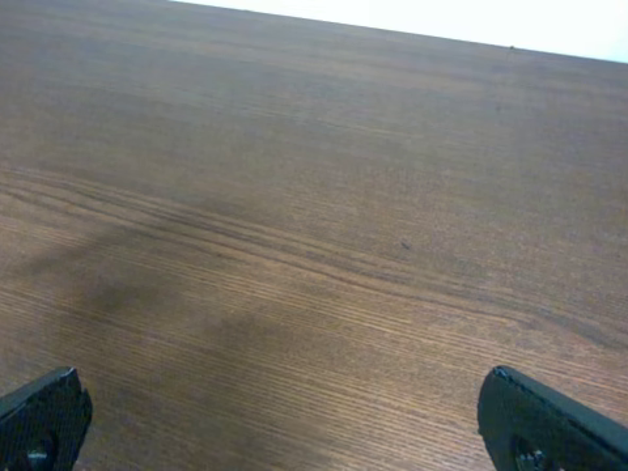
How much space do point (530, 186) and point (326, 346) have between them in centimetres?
23.0

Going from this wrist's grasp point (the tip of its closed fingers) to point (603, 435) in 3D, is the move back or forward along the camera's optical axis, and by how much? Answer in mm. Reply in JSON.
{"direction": "back", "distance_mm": 29}

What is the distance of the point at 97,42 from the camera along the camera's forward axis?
0.487 metres

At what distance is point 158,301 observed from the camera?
0.834ft

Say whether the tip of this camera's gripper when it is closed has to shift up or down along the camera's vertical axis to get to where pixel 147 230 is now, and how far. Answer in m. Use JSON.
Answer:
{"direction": "up", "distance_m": 0.038}

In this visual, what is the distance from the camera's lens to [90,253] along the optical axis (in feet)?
0.901

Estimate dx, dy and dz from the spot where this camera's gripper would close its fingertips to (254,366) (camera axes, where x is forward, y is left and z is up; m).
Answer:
(0.138, 0.026, -0.038)

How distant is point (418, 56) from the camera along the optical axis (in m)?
0.513

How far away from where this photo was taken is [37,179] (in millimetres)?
319

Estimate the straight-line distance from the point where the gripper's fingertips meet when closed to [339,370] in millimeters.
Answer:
148

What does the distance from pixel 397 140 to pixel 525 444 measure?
334mm

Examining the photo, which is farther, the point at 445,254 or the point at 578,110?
the point at 578,110

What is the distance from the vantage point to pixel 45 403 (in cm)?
7.6

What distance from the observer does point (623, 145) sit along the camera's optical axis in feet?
1.354

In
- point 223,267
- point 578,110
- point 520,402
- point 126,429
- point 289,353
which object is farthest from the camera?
point 578,110

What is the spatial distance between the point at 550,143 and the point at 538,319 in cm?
20.9

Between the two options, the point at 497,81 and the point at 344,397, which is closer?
the point at 344,397

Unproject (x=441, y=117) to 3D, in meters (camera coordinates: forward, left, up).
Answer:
(0.424, -0.123, 0.116)

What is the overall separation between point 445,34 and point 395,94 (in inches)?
6.90

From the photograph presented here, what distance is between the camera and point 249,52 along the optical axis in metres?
0.491

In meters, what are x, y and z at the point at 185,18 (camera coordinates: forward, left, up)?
(0.548, 0.172, 0.288)

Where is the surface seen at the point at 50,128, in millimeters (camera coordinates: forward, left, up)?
(364, 238, 96)

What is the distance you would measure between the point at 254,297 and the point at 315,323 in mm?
41

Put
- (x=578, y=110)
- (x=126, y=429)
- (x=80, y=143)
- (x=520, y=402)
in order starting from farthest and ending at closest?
(x=578, y=110) > (x=80, y=143) > (x=126, y=429) > (x=520, y=402)

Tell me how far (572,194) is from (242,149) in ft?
0.897

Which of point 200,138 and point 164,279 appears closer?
point 164,279

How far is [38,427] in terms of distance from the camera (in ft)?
0.242
